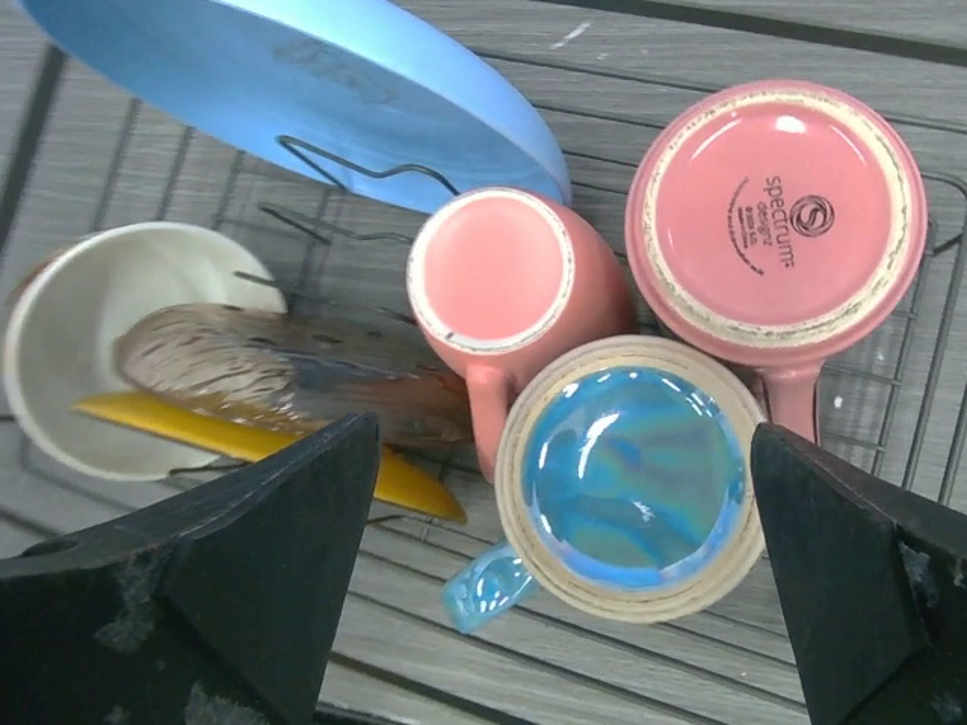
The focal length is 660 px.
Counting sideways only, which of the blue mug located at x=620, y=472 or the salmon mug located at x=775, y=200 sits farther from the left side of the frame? The salmon mug.
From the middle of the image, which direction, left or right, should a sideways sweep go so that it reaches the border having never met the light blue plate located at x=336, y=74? Right.
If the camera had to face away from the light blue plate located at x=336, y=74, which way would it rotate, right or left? Right.
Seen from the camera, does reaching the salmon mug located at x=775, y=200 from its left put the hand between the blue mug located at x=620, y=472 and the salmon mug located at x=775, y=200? Yes.
